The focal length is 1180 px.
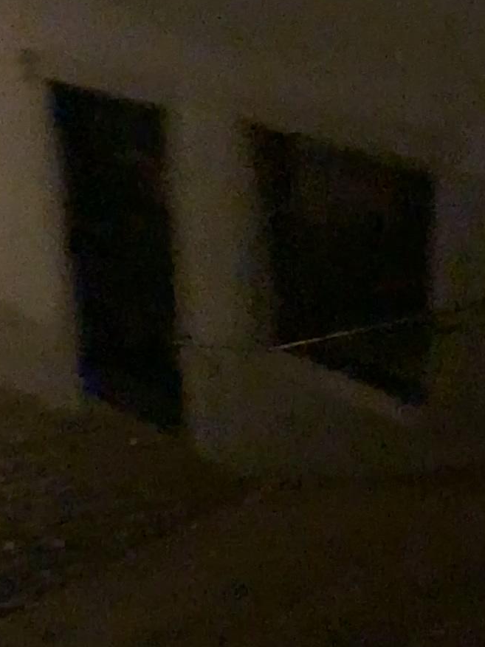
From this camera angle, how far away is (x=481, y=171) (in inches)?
188

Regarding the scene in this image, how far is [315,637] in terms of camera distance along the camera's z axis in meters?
3.76

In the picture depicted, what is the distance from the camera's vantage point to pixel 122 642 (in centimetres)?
438

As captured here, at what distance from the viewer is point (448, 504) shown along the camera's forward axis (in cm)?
487

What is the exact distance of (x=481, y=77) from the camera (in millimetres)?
4615

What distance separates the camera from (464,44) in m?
4.61

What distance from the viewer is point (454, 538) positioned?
4375 mm

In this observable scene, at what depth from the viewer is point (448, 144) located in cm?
489
